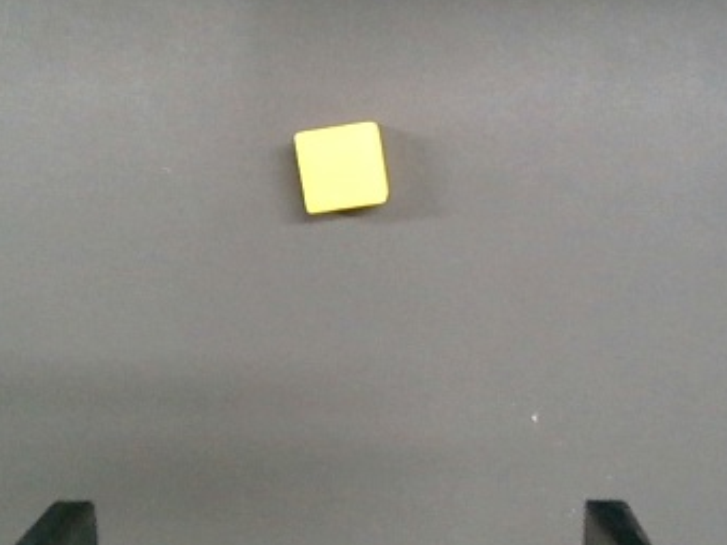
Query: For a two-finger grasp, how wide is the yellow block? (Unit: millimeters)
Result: Maybe 51mm.
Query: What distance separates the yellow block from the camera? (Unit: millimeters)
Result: The yellow block sits about 510mm away.
